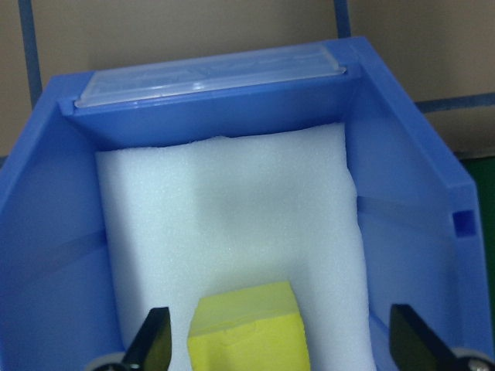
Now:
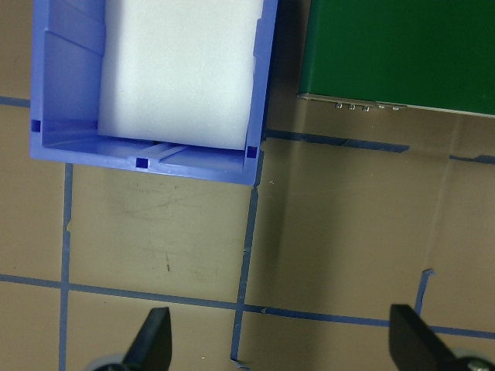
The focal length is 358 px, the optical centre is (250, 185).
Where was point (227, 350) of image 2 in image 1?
out of view
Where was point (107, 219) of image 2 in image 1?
out of view
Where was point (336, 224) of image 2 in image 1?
out of view
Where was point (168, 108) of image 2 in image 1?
out of view
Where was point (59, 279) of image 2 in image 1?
out of view
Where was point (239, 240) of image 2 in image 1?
out of view
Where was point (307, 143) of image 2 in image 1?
out of view
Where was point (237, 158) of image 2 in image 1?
out of view
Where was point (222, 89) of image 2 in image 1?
out of view
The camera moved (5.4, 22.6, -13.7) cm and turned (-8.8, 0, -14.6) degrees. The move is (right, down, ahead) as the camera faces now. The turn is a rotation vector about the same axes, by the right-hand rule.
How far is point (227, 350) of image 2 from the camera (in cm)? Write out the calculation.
Match in image 1: out of view, so can't triangulate
Depth by eye ≈ 50.3 cm
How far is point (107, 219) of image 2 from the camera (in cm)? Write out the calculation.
Match in image 1: out of view, so can't triangulate
Depth by eye ≈ 47.2 cm
